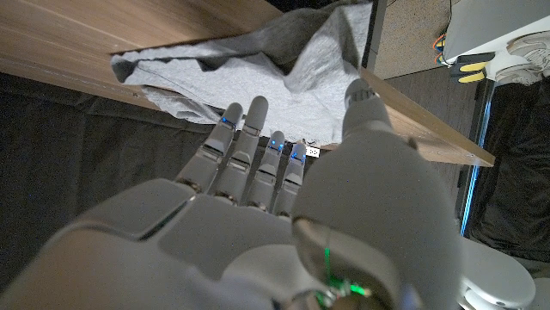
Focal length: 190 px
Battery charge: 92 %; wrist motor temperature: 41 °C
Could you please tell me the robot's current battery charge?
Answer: 92 %
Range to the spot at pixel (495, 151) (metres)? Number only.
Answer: 1.34
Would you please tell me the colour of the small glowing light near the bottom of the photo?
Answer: Green
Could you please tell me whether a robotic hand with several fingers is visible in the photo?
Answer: Yes, it is.
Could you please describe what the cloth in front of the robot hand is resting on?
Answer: It is resting on a wooden surface that looks like a table or shelf.
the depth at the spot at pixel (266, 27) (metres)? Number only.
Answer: 0.13
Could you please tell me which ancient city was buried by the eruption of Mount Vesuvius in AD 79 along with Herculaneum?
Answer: Pompeii
